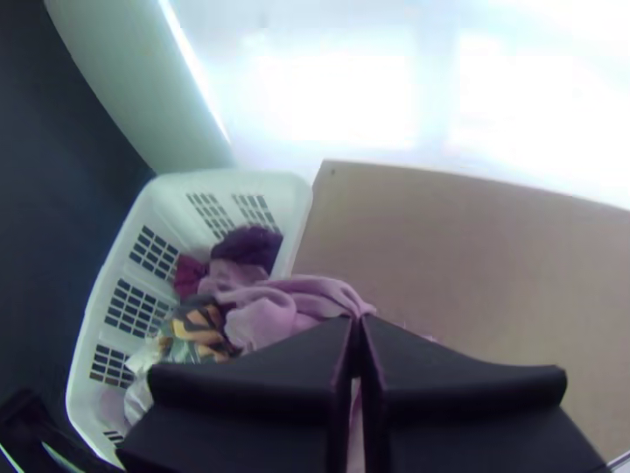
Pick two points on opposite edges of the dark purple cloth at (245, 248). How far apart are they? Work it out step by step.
Physical span ≈ 7.4 cm
Endpoints: (242, 264), (251, 226)
Apparent span = √((251 − 242)² + (264 − 226)²) = 39 px
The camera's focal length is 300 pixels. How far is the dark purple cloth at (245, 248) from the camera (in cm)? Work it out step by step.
Distance = focal length × physical span ÷ apparent span = 300 × 7.4 ÷ 39 = 56.9 cm
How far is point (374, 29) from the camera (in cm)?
45.0
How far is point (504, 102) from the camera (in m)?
0.514
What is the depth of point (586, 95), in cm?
41.6
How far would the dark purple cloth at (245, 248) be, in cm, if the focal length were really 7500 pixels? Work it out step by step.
Distance = focal length × physical span ÷ apparent span = 7500 × 7.4 ÷ 39 = 1423.1 cm
